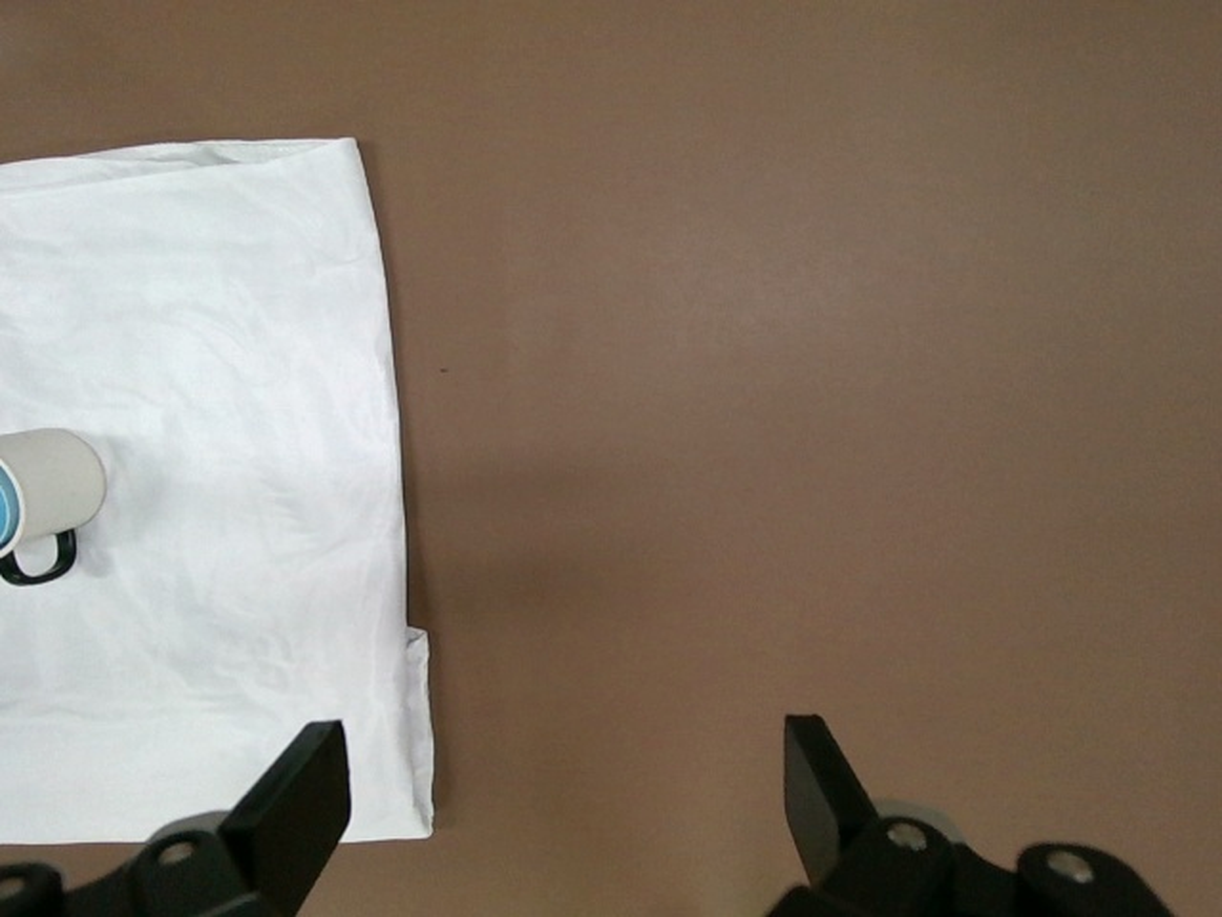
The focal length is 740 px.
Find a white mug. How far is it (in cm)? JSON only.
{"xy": [52, 476], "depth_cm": 58.1}
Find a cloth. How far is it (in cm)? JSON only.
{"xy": [193, 287], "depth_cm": 61.0}
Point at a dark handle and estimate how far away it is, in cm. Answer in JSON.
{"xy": [65, 543], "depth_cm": 61.9}
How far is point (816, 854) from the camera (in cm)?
12.5
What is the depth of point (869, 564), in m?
0.620
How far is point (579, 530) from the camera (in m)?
0.629
